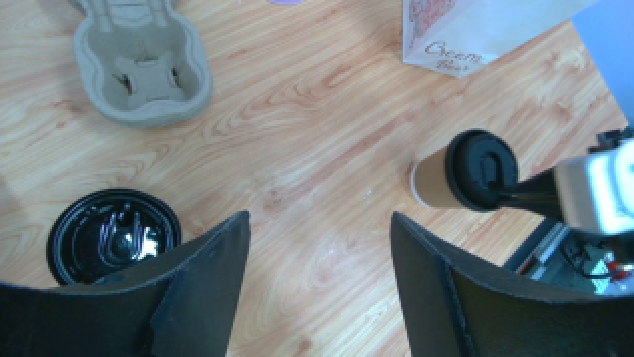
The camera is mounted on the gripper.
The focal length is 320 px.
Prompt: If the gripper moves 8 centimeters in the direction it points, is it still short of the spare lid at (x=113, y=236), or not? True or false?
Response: false

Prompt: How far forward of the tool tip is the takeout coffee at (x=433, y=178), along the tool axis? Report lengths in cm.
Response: 15.5 centimeters ahead.

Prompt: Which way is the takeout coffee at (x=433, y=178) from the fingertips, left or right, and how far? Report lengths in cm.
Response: About 12.6 centimeters to the right, I think.

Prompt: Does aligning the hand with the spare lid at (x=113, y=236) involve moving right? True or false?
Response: false

